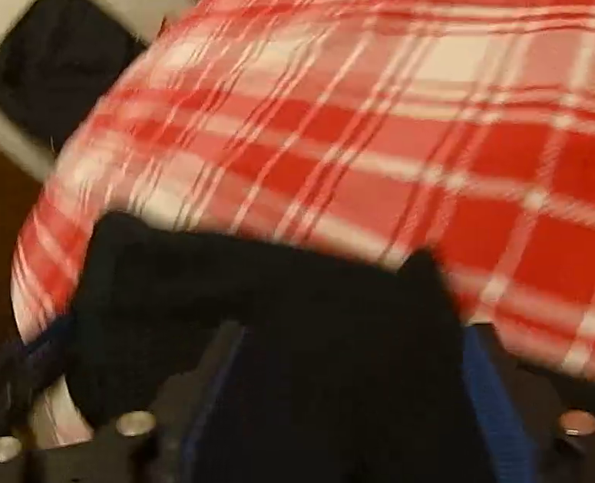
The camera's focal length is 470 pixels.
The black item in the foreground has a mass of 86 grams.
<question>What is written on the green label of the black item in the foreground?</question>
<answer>No green label is visible on the black item.</answer>
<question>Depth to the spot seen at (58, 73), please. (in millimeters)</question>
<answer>Estimated at 1599 mm.</answer>
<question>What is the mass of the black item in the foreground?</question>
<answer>86 grams</answer>
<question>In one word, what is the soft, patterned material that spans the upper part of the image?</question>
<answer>Fabric</answer>
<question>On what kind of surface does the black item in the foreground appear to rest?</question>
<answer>A red and white plaid cloth</answer>
